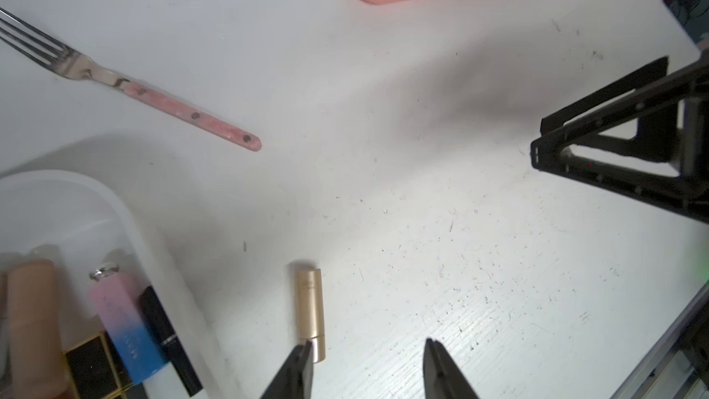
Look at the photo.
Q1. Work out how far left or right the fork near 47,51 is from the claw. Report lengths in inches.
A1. Around 10.5 in left.

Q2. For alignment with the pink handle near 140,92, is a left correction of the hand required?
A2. yes

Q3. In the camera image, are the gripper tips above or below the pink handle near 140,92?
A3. In the camera image, the gripper tips are below the pink handle near 140,92.

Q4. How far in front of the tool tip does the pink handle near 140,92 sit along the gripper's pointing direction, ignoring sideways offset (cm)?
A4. Close to 18.4 cm.

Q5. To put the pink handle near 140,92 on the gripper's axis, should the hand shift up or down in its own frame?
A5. Go up.

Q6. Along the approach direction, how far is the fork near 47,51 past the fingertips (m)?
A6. About 0.194 m.

